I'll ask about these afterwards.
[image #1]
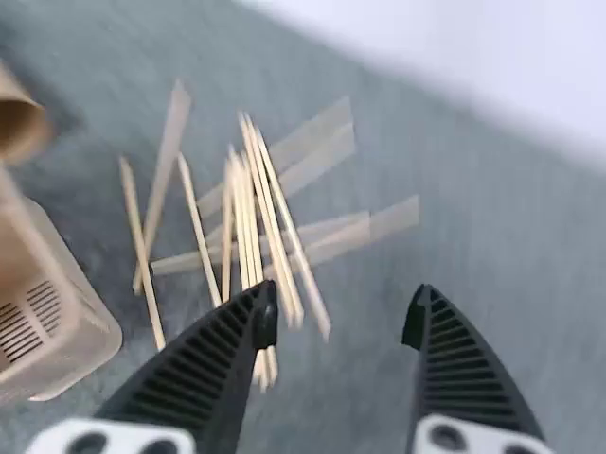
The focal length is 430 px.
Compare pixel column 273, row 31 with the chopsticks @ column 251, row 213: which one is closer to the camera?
the chopsticks @ column 251, row 213

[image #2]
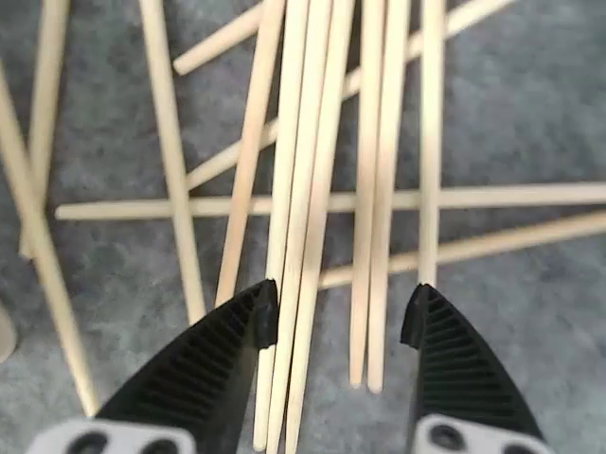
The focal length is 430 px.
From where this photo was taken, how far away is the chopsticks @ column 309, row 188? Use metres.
0.131m

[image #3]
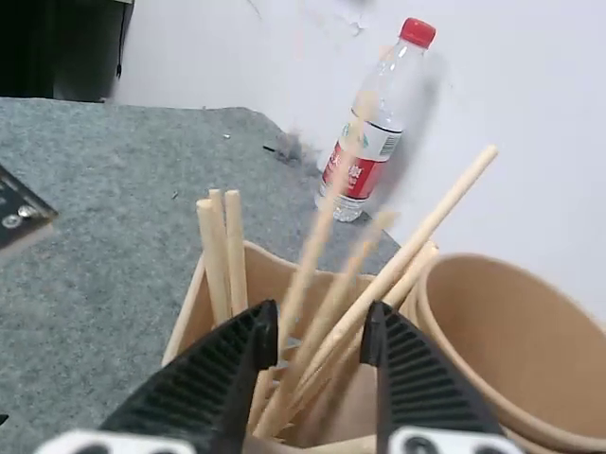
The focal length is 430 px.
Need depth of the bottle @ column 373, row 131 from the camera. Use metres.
0.493m

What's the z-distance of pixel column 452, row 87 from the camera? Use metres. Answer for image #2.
0.127m

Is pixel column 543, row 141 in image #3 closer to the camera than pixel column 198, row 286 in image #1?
no

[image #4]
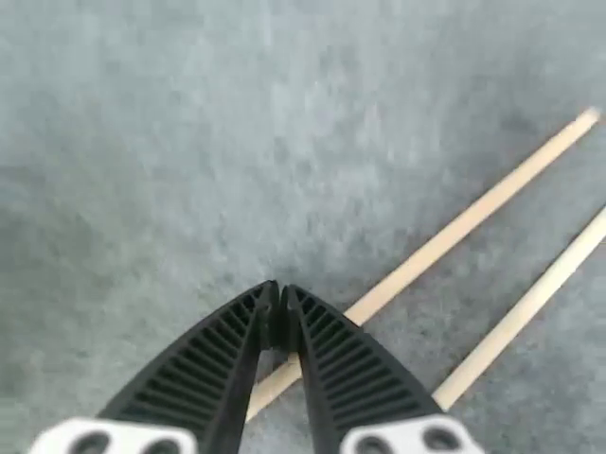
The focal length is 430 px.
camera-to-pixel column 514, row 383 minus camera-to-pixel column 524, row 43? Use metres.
-0.021m

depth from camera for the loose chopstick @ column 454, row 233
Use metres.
0.144m

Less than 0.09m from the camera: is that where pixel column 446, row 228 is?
no

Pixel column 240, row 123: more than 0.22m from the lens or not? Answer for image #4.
no

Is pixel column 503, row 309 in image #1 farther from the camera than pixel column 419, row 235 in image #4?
yes

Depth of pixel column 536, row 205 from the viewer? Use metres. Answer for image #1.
0.451m

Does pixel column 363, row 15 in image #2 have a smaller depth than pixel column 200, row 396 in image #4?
no

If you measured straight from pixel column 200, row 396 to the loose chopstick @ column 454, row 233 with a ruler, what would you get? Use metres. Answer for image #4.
0.097m

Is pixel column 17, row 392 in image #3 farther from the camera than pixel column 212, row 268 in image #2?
yes

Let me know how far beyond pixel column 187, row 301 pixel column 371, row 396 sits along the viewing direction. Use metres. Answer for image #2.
0.024m

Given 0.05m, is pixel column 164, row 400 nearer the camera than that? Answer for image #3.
no

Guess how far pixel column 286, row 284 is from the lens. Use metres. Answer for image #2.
0.145m

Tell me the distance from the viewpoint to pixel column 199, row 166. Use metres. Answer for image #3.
0.535m

